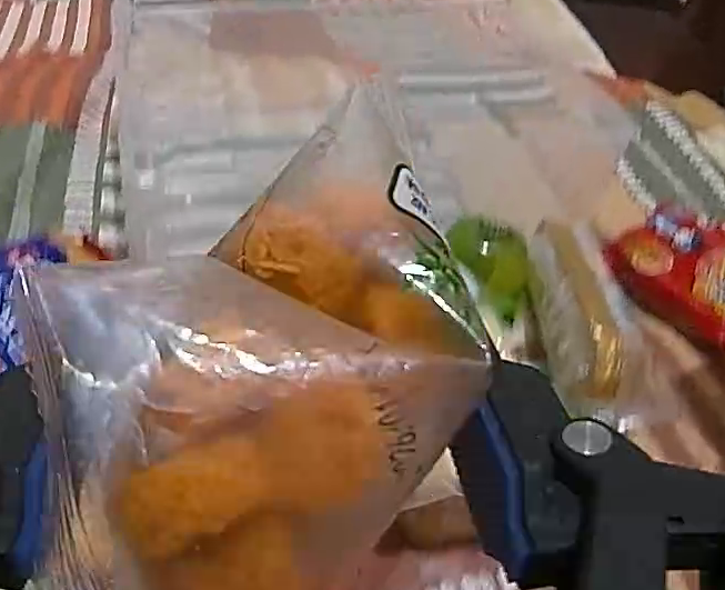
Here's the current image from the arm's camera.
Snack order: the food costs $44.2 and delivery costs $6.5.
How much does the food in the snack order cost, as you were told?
$44.2
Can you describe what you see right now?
I see clear plastic bags of orange food between my gripper's jaws, with a red packet and other items behind them on a striped cloth.
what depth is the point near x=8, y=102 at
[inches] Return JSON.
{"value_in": 14.8}
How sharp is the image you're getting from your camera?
Somewhat soft and blurry
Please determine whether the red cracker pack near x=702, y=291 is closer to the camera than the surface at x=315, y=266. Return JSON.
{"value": false}
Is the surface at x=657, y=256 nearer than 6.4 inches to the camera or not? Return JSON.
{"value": false}
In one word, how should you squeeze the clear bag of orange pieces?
Gently
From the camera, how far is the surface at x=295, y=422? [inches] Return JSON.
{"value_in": 3.4}
